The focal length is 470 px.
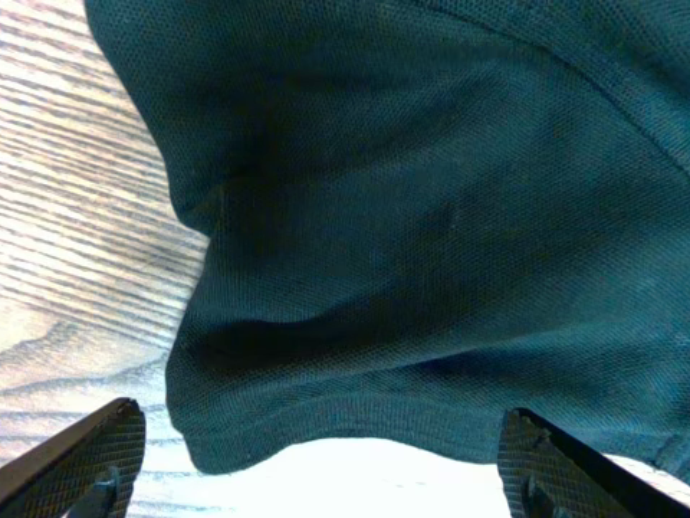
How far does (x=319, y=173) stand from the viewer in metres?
0.115

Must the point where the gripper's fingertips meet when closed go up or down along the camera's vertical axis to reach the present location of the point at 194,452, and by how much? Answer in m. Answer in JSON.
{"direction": "down", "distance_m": 0.023}

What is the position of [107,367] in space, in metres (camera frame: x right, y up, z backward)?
(-0.069, -0.031, -0.131)

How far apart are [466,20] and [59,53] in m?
0.095

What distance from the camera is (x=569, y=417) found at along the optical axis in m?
0.132

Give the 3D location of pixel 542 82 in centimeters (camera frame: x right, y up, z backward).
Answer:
(4.6, 4.1, -11.0)

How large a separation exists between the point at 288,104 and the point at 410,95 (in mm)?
29

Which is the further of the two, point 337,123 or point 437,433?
point 437,433

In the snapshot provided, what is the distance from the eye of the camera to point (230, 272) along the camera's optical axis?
0.119 meters

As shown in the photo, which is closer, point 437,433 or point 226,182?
point 226,182

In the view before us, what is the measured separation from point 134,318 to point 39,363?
3.3 centimetres

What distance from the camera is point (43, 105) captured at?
110mm

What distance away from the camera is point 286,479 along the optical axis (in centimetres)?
14.3

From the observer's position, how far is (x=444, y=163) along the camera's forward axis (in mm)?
115

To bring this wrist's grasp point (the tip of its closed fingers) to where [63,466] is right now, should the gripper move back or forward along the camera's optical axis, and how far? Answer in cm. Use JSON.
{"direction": "back", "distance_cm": 2.9}

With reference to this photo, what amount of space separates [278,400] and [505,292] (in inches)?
2.66

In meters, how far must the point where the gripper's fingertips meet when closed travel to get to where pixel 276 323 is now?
0.037

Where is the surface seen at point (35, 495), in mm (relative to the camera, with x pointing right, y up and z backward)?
(-42, -32, -60)

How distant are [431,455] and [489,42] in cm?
11.3

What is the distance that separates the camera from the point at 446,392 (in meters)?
0.131

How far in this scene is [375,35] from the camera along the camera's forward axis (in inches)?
4.12

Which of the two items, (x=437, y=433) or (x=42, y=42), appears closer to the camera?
(x=42, y=42)

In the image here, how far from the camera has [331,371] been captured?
0.123 m

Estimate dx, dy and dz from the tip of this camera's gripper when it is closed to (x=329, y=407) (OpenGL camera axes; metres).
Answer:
(0.001, -0.009, -0.038)

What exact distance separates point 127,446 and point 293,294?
5.3 cm
